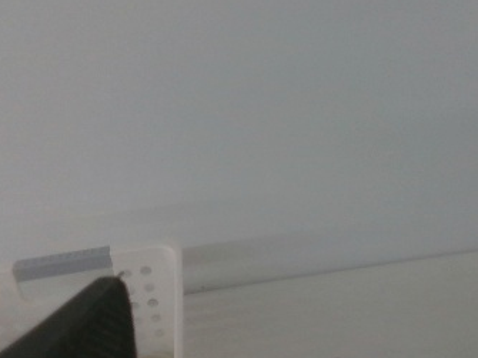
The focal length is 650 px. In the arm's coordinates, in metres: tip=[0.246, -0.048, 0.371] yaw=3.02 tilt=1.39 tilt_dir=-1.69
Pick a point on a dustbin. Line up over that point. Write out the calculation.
Dustbin: pixel (160, 287)
Where the gripper would land: below the picture
Offset right in the picture ≈ -0.132 m
Offset up in the picture ≈ 0.307 m
Picture right, in the arm's axes = (cos(yaw), sin(yaw)) = (cos(3.02), sin(3.02)) = (-0.993, 0.121)
Picture up, in the arm's axes = (-sin(yaw), cos(yaw)) = (-0.121, -0.993)
Move = offset right × picture right + offset up × picture up = -0.132 × (-0.993, 0.121) + 0.307 × (-0.121, -0.993) = (0.094, -0.321) m
Goal = tip + move = (0.246, -0.048) + (0.094, -0.321) = (0.340, -0.369) m
Distance to move = √(0.094² + (-0.321)²) = 0.334 m
Lined up to begin with (within 0.02 m)? 0.334 ≥ 0.02, so no
